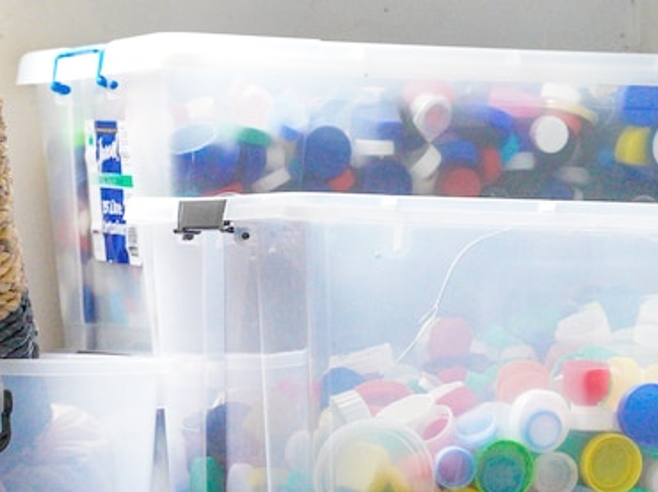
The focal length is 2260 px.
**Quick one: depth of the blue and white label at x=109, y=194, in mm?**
around 1504 millimeters

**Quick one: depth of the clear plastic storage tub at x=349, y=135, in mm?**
around 1405 millimeters

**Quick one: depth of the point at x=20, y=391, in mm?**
around 1377 millimeters

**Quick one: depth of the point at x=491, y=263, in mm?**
around 1353 millimeters

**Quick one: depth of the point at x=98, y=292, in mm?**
around 1577 millimeters

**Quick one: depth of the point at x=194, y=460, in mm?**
around 1417 millimeters

